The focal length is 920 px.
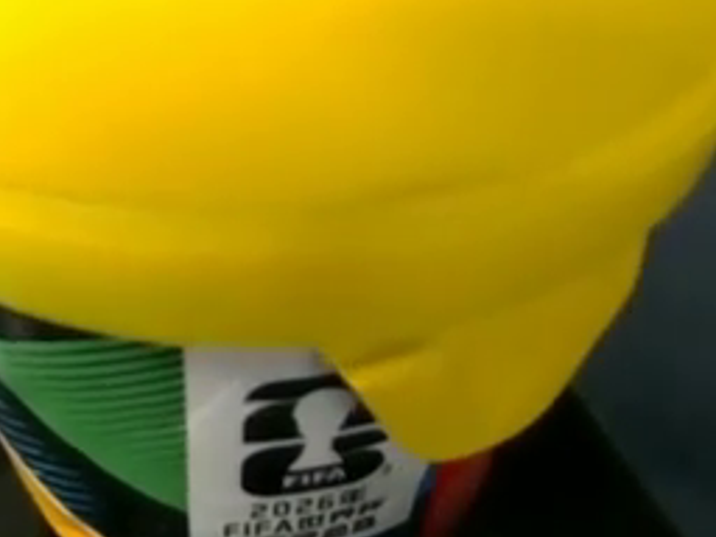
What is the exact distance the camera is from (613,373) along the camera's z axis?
295 millimetres

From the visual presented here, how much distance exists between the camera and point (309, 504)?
6.7cm

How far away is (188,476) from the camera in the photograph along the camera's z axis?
6.2 cm

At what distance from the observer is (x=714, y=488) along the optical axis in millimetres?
280

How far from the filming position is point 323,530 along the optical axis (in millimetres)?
71

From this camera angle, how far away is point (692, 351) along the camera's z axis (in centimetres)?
30.4

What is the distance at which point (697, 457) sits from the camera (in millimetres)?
284

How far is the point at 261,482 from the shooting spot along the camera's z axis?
0.064 meters
